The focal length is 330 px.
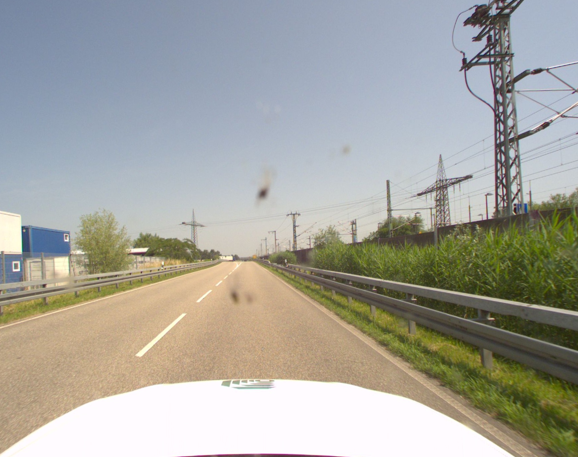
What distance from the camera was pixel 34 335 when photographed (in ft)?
19.0

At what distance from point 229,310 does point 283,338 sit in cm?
331

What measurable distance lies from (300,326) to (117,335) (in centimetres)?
384

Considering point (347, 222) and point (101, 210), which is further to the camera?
point (347, 222)

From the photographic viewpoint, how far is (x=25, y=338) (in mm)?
5516

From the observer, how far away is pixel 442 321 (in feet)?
17.0

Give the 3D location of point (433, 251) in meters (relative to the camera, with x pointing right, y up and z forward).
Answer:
(3.57, -0.62, 8.87)

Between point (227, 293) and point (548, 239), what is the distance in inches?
403

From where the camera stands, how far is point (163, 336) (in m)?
5.89

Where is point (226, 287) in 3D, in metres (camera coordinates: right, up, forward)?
(-3.18, -2.93, 15.83)

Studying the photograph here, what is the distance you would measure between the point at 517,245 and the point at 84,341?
830cm

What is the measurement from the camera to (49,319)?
294 inches

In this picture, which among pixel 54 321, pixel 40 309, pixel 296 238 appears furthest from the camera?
pixel 296 238

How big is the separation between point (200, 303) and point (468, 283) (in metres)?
7.36

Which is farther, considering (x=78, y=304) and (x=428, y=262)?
(x=78, y=304)

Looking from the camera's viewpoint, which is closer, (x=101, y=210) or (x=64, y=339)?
(x=64, y=339)

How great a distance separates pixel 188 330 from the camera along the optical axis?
652 cm

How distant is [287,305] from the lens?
999 centimetres

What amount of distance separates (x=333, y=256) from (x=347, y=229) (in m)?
51.4

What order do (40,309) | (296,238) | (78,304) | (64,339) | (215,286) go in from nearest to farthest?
1. (64,339)
2. (40,309)
3. (78,304)
4. (215,286)
5. (296,238)

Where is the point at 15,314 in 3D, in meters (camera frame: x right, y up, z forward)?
(-7.21, -2.21, 7.51)

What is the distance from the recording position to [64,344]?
520 cm

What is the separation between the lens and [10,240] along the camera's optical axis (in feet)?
64.9
